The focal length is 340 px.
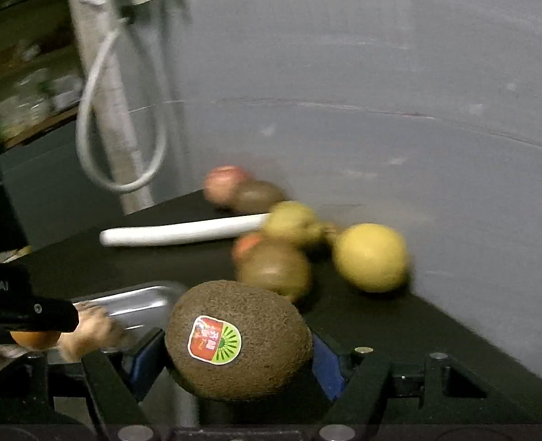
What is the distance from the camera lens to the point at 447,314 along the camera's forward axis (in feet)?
0.798

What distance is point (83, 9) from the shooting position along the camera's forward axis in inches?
22.27

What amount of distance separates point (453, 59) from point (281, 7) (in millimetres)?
187

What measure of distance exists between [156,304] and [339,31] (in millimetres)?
284

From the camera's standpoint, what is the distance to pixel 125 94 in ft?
2.183

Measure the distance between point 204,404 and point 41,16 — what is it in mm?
2122

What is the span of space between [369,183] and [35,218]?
107.9 centimetres

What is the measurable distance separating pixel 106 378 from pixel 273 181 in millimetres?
374

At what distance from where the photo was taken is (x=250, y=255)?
10.86 inches

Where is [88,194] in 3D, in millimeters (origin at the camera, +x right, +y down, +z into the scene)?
(-597, -94, 1024)

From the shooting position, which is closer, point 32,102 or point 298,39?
point 298,39

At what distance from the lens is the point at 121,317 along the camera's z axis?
284mm

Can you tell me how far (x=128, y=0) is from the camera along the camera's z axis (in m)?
0.561

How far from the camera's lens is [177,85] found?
24.30 inches

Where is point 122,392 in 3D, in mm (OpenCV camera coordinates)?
(-33, 39, 66)

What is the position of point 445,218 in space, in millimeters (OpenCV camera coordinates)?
(128, -4, 231)

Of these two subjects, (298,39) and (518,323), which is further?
(298,39)

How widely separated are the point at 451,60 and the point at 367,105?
0.288ft

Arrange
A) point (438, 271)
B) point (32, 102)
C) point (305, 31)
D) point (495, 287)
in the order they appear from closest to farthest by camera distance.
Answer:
point (495, 287) → point (438, 271) → point (305, 31) → point (32, 102)

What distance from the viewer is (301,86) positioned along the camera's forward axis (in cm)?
32.2

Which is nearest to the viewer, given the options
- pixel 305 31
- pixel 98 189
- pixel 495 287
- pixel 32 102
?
pixel 495 287

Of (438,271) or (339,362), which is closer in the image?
(339,362)

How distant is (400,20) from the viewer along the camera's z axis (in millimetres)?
199
